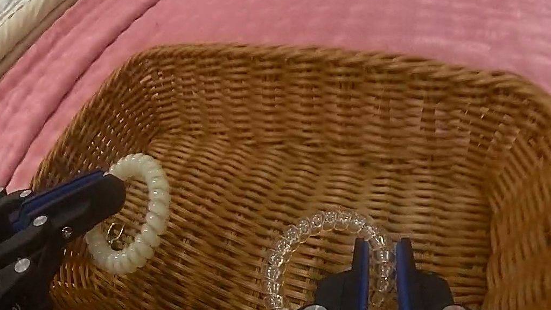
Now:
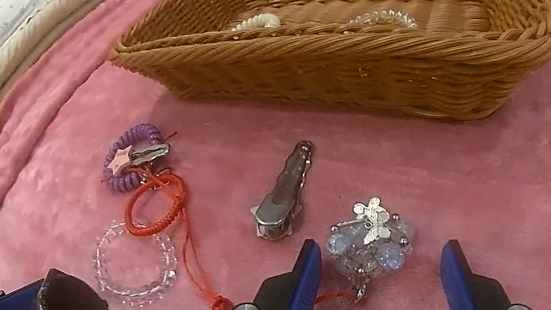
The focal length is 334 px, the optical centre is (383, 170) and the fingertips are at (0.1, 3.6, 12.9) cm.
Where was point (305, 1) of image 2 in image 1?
[232, 138]
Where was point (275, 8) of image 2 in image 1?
[194, 139]
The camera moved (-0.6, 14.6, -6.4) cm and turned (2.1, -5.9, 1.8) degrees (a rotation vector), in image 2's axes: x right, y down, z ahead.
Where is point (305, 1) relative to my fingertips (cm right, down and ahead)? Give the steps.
Match in image 1: (232, 138)
Lens distortion: too large to triangulate
Depth ≈ 27.6 cm
Right of the camera ≈ -7.2 cm
Down from the camera ≈ -15.8 cm
Offset = (right, down, depth) − fingertips = (-7.2, -15.8, 27.6) − (0.1, 3.6, 12.9) = (-7.3, -19.4, 14.7) cm
Is that point where the fingertips would close? no
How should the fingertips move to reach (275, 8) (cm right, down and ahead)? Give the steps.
Match in image 1: (194, 139)
Lens distortion: too large to triangulate
Depth ≈ 28.1 cm
Right of the camera ≈ -10.4 cm
Down from the camera ≈ -15.6 cm
Offset = (right, down, depth) − fingertips = (-10.4, -15.6, 28.1) − (0.1, 3.6, 12.9) = (-10.5, -19.2, 15.2) cm
Is that point where the fingertips would close? no
